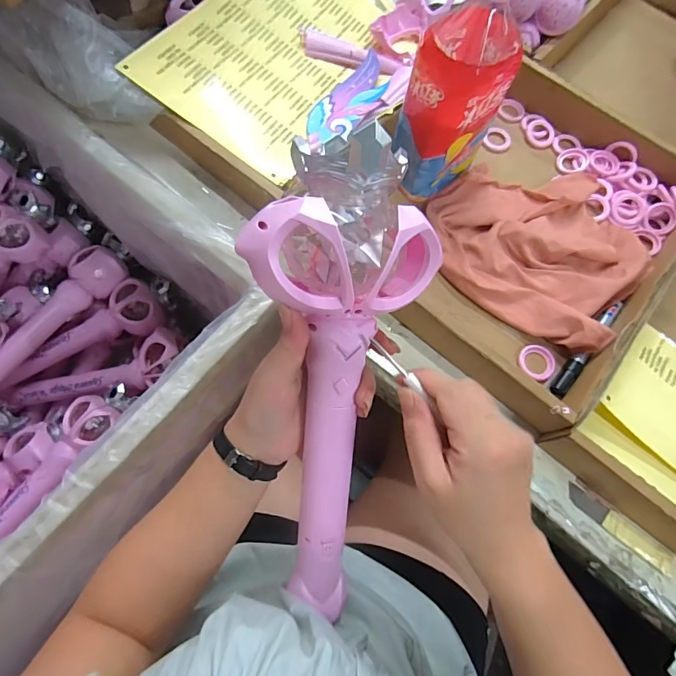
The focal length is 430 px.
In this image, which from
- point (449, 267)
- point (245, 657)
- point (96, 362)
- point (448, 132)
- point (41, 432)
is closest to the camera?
point (245, 657)

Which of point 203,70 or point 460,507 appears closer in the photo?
point 460,507

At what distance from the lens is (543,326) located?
0.44 metres

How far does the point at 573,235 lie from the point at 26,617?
25.40 inches

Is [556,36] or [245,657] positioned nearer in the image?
[245,657]

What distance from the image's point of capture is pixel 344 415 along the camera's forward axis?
29.8cm

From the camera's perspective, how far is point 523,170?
1.769 ft

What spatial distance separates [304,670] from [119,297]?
62.5 centimetres

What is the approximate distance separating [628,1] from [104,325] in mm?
976

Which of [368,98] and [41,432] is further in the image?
[41,432]

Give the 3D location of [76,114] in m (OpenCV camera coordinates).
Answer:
(-0.292, -0.250, 0.480)

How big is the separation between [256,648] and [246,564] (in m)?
0.17

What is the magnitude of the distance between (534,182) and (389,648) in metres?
0.52

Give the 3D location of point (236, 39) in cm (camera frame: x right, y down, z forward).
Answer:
(-11.7, -34.5, 49.7)

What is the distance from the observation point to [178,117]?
0.46 metres

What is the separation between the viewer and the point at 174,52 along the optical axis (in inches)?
18.56

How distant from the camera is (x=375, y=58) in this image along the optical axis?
0.52 m

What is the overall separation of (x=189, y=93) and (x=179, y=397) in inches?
12.89

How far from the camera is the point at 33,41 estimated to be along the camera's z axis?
437 millimetres

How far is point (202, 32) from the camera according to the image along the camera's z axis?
487mm

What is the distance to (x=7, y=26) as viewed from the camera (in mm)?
426

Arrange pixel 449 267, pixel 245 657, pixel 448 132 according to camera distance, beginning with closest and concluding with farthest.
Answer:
pixel 245 657 → pixel 448 132 → pixel 449 267

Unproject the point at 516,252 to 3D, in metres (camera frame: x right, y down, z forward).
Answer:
(0.198, -0.094, 0.475)
